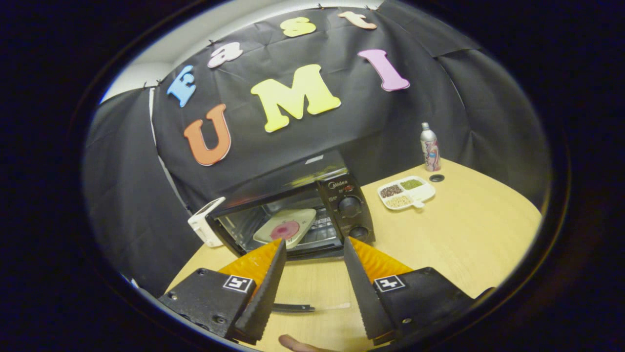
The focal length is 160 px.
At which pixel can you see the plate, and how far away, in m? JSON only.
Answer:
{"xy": [285, 231], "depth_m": 0.382}

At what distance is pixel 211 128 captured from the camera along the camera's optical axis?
62.4 centimetres

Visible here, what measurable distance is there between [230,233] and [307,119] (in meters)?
0.543

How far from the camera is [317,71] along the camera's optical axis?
528mm

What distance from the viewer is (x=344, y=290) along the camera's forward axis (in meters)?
0.203

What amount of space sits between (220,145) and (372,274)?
0.797 metres

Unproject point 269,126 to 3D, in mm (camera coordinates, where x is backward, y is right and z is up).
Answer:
(-618, -189, 255)

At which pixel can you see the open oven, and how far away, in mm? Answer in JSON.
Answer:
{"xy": [341, 208], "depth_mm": 250}

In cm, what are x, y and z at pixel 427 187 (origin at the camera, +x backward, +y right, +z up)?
(-37.6, 33.4, -2.9)

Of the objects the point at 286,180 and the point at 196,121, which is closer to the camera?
the point at 286,180

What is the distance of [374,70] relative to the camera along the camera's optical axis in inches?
19.48

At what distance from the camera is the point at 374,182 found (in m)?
0.649

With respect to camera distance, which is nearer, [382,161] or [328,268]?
[328,268]

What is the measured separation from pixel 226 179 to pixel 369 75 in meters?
0.875

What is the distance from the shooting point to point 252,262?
3.73 inches

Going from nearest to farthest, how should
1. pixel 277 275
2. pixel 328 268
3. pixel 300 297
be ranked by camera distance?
pixel 277 275
pixel 300 297
pixel 328 268

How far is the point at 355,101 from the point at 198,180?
2.961ft

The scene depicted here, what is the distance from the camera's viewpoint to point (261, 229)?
0.415 meters

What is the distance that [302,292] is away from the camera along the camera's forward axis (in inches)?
8.75
